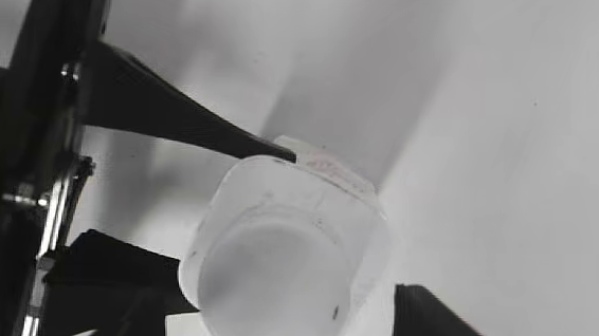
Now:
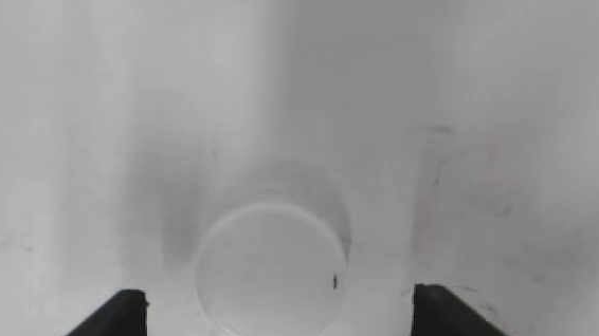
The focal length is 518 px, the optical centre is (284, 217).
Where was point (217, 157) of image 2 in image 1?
[534, 305]
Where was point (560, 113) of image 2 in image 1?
out of view
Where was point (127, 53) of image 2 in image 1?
[517, 238]
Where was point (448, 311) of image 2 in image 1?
on the gripper
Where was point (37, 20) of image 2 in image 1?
[481, 205]
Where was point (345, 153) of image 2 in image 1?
out of view
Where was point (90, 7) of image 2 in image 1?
[512, 211]
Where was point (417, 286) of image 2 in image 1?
on the gripper
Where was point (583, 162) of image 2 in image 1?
out of view
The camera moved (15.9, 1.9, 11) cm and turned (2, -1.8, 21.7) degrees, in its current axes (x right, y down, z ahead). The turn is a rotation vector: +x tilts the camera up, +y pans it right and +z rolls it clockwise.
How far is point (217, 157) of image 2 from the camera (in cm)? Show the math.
Match in image 1: (534, 305)
Lens distortion: small
With the camera's turn undone = (534, 305) rotated by (-2, 1.8, -21.7) degrees = (574, 221)
Parallax in x = 574 − 217 = 357 px
Pixels from centre = 574 − 284 = 290 px
Depth = (focal length × move right − pixels from centre × move ahead) ÷ parallax = (518 × 15.9 − 290 × 11) ÷ 357 = (8236.2 − 3190) ÷ 357 = 5046.2 ÷ 357 = 14.1 cm
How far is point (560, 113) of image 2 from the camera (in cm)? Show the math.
Match in image 1: out of view, so can't triangulate
Depth ≈ 13.8 cm
